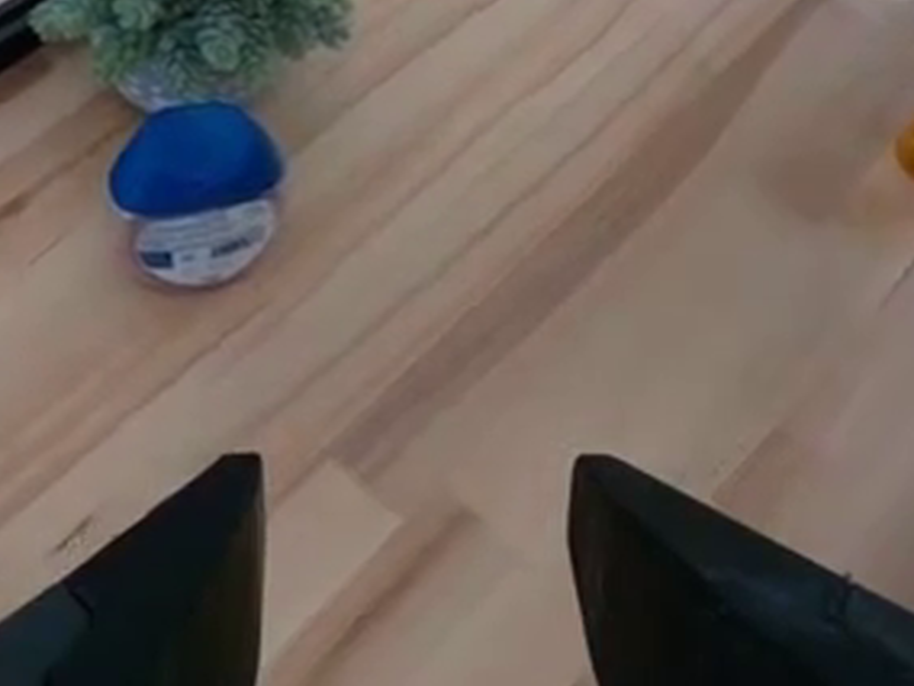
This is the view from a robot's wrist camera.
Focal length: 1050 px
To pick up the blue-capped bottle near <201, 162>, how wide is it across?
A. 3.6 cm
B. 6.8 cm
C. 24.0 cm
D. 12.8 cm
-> B. 6.8 cm
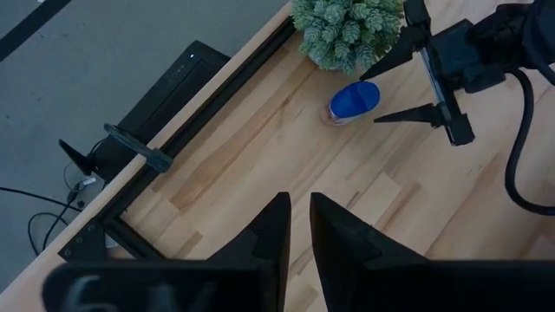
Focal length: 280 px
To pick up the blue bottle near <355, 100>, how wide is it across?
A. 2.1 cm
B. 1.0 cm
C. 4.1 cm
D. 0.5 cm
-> C. 4.1 cm
